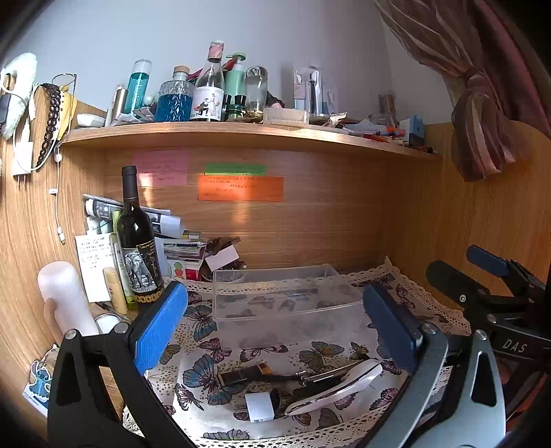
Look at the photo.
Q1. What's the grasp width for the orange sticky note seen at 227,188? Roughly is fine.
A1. The orange sticky note seen at 227,188: about 59 millimetres.

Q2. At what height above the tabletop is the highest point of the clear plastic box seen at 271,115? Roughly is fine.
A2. It reaches 352 millimetres.

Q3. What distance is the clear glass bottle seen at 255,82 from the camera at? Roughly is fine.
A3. Close to 349 millimetres.

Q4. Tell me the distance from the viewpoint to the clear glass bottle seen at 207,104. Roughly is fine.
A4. Maybe 271 millimetres.

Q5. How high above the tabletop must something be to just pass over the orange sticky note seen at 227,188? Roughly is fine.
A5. It reaches 236 millimetres.

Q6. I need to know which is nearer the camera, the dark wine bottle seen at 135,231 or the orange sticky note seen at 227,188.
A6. The nearer one is the dark wine bottle.

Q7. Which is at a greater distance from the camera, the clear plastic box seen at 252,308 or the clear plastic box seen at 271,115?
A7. The clear plastic box seen at 252,308 is deeper.

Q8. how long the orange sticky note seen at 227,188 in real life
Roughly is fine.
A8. It measures roughly 206 millimetres.

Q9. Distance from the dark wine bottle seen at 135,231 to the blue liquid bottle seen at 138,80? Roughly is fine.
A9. 304 millimetres

